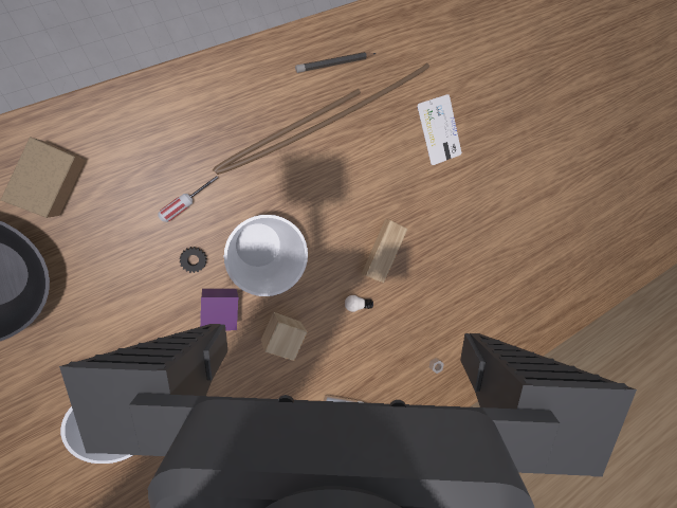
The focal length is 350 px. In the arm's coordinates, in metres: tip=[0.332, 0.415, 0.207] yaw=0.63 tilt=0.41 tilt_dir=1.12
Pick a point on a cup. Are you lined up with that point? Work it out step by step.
Cup: at (266, 255)
Spot straight below the gripper: (261, 246)
Error right in the picture ≈ 0.005 m
Error up in the picture ≈ -0.011 m
Picture right, in the arm's axes = (cos(yaw), sin(yaw)) = (cos(0.63), sin(0.63)) = (0.808, 0.589)
Picture up, in the arm's axes = (-sin(yaw), cos(yaw)) = (-0.589, 0.808)
Move = error right × picture right + error up × picture up = 0.005 × (0.808, 0.589) + (-0.011) × (-0.589, 0.808) = (0.011, -0.006) m
Goal = tip + move = (0.332, 0.415) + (0.011, -0.006) = (0.343, 0.409) m
Length of the move = √(0.011² + (-0.006)²) = 0.013 m
Lined up (within 0.02 m)? 0.013 < 0.02, so yes
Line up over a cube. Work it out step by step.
Cube: at (219, 307)
Spot straight below the gripper: (261, 246)
Error right in the picture ≈ -0.052 m
Error up in the picture ≈ -0.063 m
Picture right, in the arm's axes = (cos(yaw), sin(yaw)) = (cos(0.63), sin(0.63)) = (0.808, 0.589)
Picture up, in the arm's axes = (-sin(yaw), cos(yaw)) = (-0.589, 0.808)
Move = error right × picture right + error up × picture up = -0.052 × (0.808, 0.589) + (-0.063) × (-0.589, 0.808) = (-0.005, -0.082) m
Goal = tip + move = (0.332, 0.415) + (-0.005, -0.082) = (0.327, 0.333) m
Length of the move = √((-0.005)² + (-0.082)²) = 0.082 m
Lined up before moving (within 0.02 m)? 0.082 ≥ 0.02, so no
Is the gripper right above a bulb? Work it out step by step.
Bulb: at (358, 303)
Spot straight below the gripper: (261, 246)
Error right in the picture ≈ 0.127 m
Error up in the picture ≈ -0.077 m
Picture right, in the arm's axes = (cos(yaw), sin(yaw)) = (cos(0.63), sin(0.63)) = (0.808, 0.589)
Picture up, in the arm's axes = (-sin(yaw), cos(yaw)) = (-0.589, 0.808)
Move = error right × picture right + error up × picture up = 0.127 × (0.808, 0.589) + (-0.077) × (-0.589, 0.808) = (0.148, 0.013) m
Goal = tip + move = (0.332, 0.415) + (0.148, 0.013) = (0.480, 0.428) m
Length of the move = √(0.148² + 0.013²) = 0.149 m
Lined up (within 0.02 m)? 0.149 ≥ 0.02, so no
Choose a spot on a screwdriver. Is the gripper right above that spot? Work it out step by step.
Screwdriver: at (180, 204)
Spot straight below the gripper: (261, 246)
Error right in the picture ≈ -0.090 m
Error up in the picture ≈ 0.051 m
Picture right, in the arm's axes = (cos(yaw), sin(yaw)) = (cos(0.63), sin(0.63)) = (0.808, 0.589)
Picture up, in the arm's axes = (-sin(yaw), cos(yaw)) = (-0.589, 0.808)
Move = error right × picture right + error up × picture up = -0.090 × (0.808, 0.589) + 0.051 × (-0.589, 0.808) = (-0.103, -0.012) m
Goal = tip + move = (0.332, 0.415) + (-0.103, -0.012) = (0.229, 0.403) m
Length of the move = √((-0.103)² + (-0.012)²) = 0.104 m
Lined up (within 0.02 m)? 0.104 ≥ 0.02, so no
